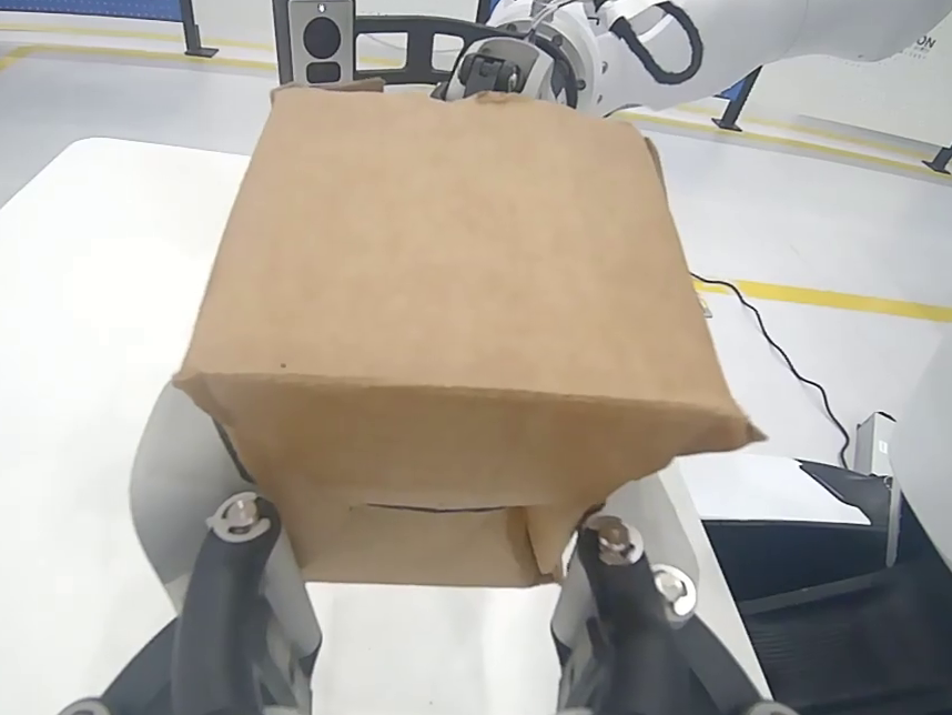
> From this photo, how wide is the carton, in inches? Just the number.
2.9
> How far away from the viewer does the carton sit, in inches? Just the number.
3.0
